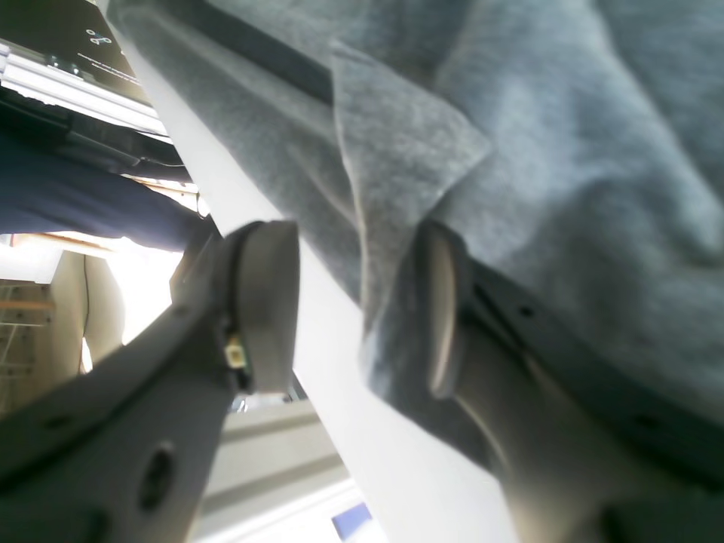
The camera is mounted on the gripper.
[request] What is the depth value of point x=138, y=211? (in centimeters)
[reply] 95.4 centimeters
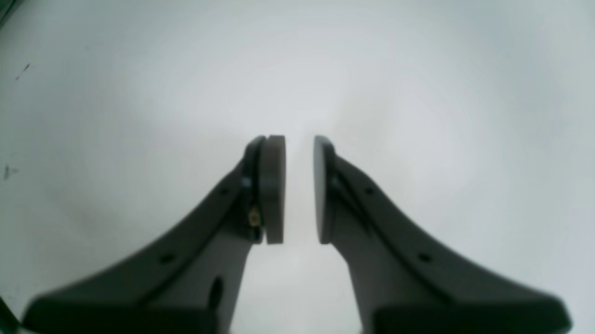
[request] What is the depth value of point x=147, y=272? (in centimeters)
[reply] 5.3 centimeters
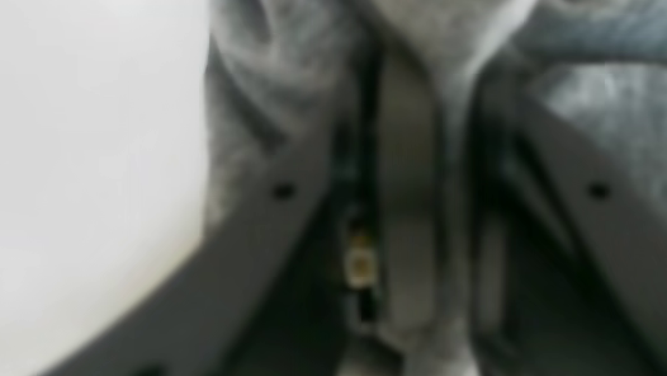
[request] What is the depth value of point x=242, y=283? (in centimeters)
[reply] 7.1 centimeters
